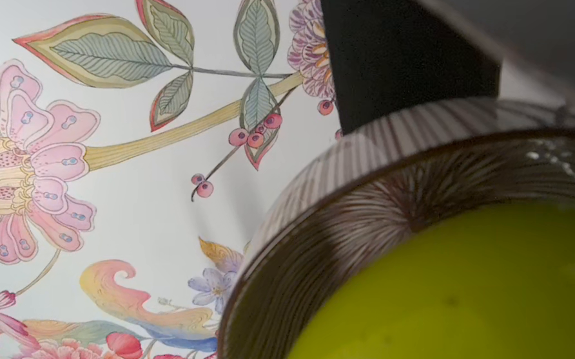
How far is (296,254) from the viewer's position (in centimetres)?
8.6

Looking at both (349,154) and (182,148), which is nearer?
(349,154)

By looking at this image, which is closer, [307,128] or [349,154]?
[349,154]

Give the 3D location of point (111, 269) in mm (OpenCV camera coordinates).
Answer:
(-140, 67, 343)

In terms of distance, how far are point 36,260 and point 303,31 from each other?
253 millimetres

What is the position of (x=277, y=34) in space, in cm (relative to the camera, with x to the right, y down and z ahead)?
(-0.6, -8.4, 26.8)

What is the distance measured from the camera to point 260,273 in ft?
0.281

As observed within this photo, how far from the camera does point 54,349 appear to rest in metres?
0.376

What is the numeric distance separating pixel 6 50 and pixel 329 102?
0.198m

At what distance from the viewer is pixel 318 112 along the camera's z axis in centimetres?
29.8

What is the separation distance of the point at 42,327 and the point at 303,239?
1.190 feet

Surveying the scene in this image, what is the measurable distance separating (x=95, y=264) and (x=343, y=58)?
0.290 metres

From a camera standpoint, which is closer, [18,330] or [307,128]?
[307,128]

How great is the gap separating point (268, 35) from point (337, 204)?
21.0cm

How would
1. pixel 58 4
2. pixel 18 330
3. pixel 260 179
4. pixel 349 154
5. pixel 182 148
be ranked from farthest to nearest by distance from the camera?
1. pixel 18 330
2. pixel 260 179
3. pixel 182 148
4. pixel 58 4
5. pixel 349 154

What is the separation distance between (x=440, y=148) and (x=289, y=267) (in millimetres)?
37

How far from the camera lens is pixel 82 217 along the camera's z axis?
31.5 centimetres

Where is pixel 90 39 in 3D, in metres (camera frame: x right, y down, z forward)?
(-0.116, -0.077, 0.255)

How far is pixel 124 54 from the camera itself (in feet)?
0.860

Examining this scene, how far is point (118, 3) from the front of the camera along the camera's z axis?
24.8cm

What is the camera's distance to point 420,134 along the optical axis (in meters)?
0.074

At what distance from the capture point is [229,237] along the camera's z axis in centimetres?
34.4

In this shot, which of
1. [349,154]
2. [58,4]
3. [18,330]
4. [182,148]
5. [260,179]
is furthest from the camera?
[18,330]
